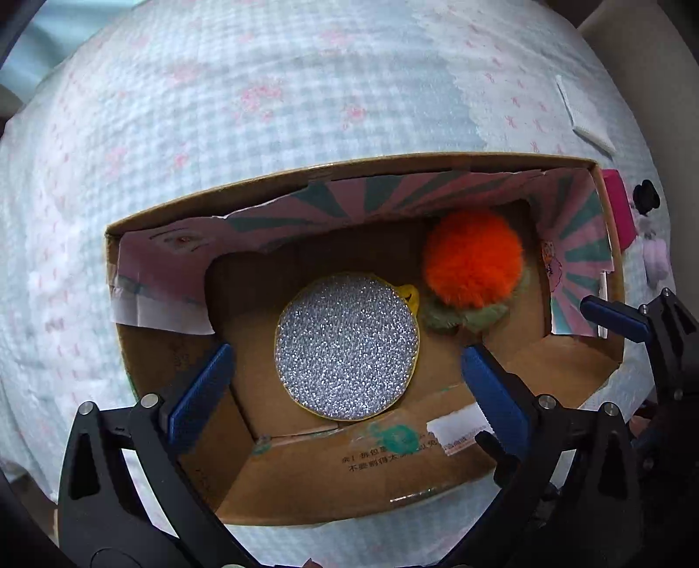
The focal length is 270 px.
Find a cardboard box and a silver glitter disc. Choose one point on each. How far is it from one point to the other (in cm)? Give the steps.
Cardboard box: at (302, 474), depth ≈ 13.3 cm
Silver glitter disc: at (348, 336), depth ≈ 18.2 cm
Difference across the image ≈ 9.0 cm
Depth difference = 18.2 - 13.3 = 4.9 cm
Straight-line distance = √(difference across the image² + depth difference²) = √(9.0² + 4.9²) = 10.2 cm
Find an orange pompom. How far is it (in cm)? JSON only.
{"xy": [472, 257], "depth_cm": 15.3}
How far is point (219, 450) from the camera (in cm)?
12.9
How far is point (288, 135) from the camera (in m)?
0.20
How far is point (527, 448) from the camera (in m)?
0.05
